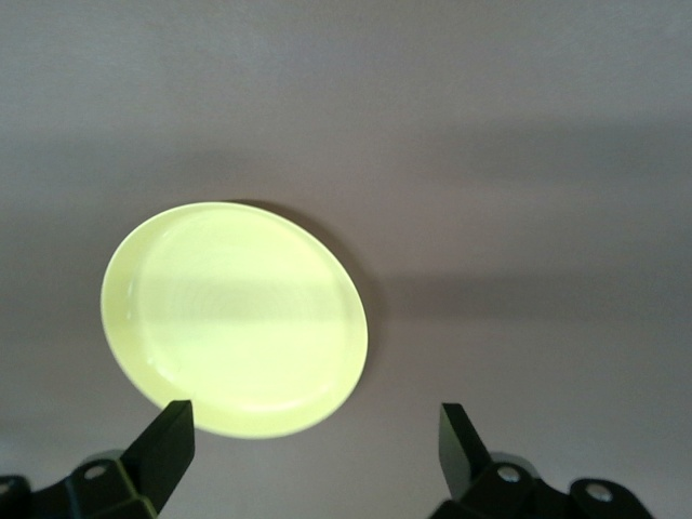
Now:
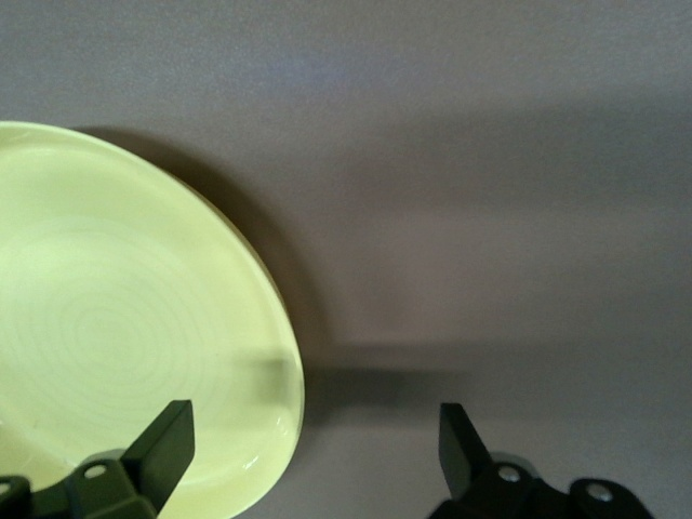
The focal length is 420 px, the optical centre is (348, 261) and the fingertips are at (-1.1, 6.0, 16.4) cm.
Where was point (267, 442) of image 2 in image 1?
[339, 370]
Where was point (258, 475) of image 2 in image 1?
[333, 390]
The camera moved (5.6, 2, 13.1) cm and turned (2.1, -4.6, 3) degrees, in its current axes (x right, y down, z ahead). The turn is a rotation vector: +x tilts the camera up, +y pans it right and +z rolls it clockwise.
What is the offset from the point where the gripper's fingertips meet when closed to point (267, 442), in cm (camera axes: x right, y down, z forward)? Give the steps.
In image 1: (339, 370)
Lens distortion: small
With the camera's turn undone = (339, 370) rotated by (-2.1, 4.6, -3) degrees = (379, 386)
Disparity in x = 379 - 267 = 112 px
Pixels from centre = 379 - 348 = 31 px
Depth = (focal length × move right - pixels from centre × move ahead) / disparity = (420 × 5.6 - 31 × 13.1) / 112 = (2352 - 406.1) / 112 = 1945.9 / 112 = 17.4 cm
Right of the camera = (x - centre x) × depth / focal length = (267 - 348) × 17.4 / 420 = -3.4 cm
Down from the camera = (y - centre y) × depth / focal length = (442 - 261) × 17.4 / 420 = 7.5 cm
From the fingertips = (right, down, depth) - fingertips = (-3.4, 7.5, 17.4) - (-1.1, 6.0, 16.4) = (-2.3, 1.5, 1.0) cm
Between the fingers? maybe
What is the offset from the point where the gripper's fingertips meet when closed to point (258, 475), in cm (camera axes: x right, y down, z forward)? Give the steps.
In image 1: (333, 390)
Lens distortion: small
With the camera's turn undone = (333, 390) rotated by (-2.1, 4.6, -3) degrees = (374, 407)
Disparity in x = 374 - 258 = 116 px
Pixels from centre = 374 - 348 = 26 px
Depth = (focal length × move right - pixels from centre × move ahead) / disparity = (420 × 5.6 - 26 × 13.1) / 116 = (2352 - 340.6) / 116 = 2011.4 / 116 = 17.3 cm
Right of the camera = (x - centre x) × depth / focal length = (258 - 348) × 17.3 / 420 = -3.7 cm
Down from the camera = (y - centre y) × depth / focal length = (475 - 261) × 17.3 / 420 = 8.8 cm
From the fingertips = (right, down, depth) - fingertips = (-3.7, 8.8, 17.3) - (-1.1, 6.0, 16.4) = (-2.6, 2.8, 0.9) cm
Between the fingers? no
